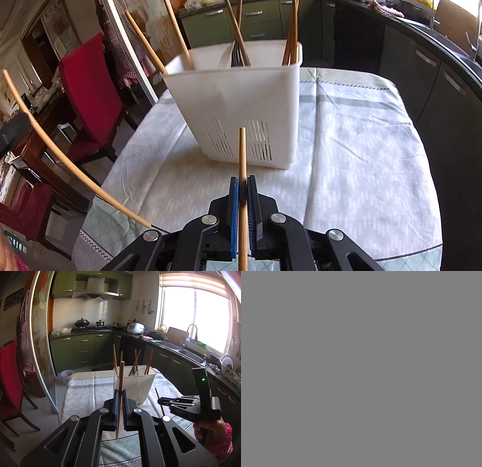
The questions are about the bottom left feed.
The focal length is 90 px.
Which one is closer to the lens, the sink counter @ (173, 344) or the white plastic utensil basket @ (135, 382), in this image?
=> The white plastic utensil basket, it seems.
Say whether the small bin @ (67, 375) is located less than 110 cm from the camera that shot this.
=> No.
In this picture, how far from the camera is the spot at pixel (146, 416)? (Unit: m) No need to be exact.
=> 0.07 m from the camera.
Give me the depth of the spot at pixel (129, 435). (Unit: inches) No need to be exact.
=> 10 in, roughly.
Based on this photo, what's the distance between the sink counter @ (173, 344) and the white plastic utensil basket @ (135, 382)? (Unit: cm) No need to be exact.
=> approx 128 cm
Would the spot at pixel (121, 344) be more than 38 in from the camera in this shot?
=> Yes.
